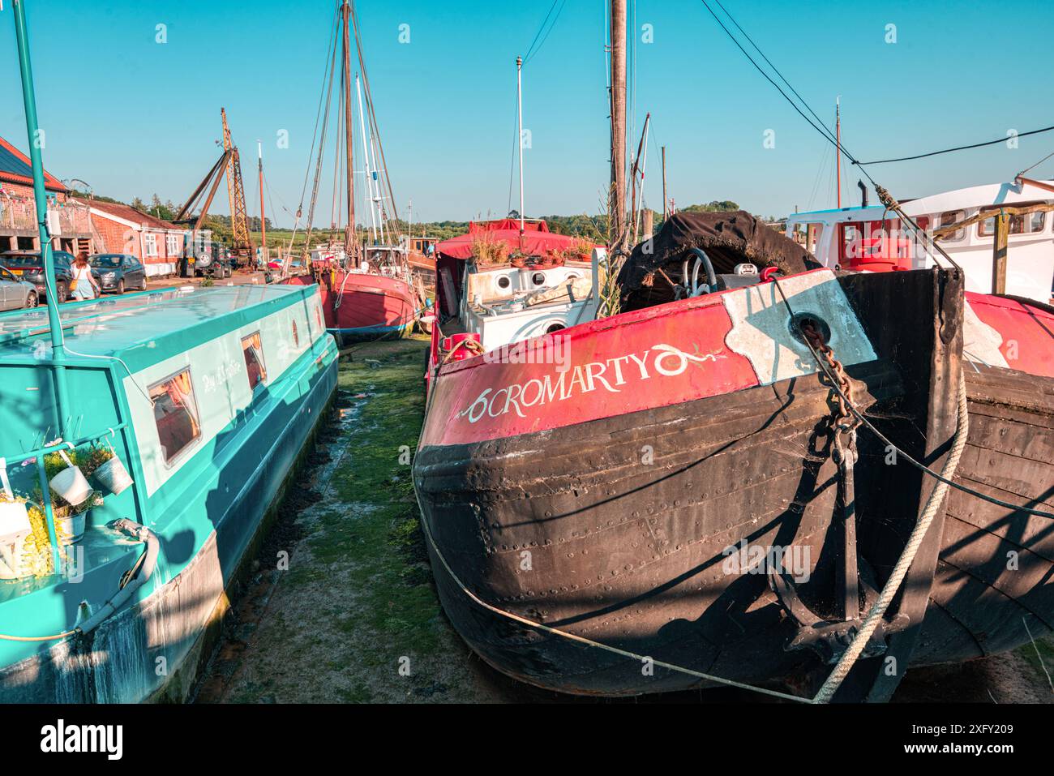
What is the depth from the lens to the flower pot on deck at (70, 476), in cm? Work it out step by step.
Opposite edges: (58, 452), (92, 493)
True span parallel to the image plane ≈ 25.4 cm
Span in pixels = √((92 - 58)² + (493 - 452)²) = 53 px
Focal length ≈ 720 px
Depth = focal length × true span / span in pixels = 720 × 25.4 / 53 = 345.1 cm
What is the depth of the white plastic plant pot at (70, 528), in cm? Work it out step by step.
Opposite edges: (71, 514), (71, 544)
True span parallel to the image plane ≈ 15.0 cm
Span in pixels = 544 - 514 = 30 px
Depth = focal length × true span / span in pixels = 720 × 15.0 / 30 = 360.0 cm
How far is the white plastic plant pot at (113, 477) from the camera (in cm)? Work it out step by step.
Opposite edges: (103, 463), (124, 490)
True span parallel to the image plane ≈ 17.3 cm
Span in pixels = √((124 - 103)² + (490 - 463)²) = 34 px
Depth = focal length × true span / span in pixels = 720 × 17.3 / 34 = 366.4 cm
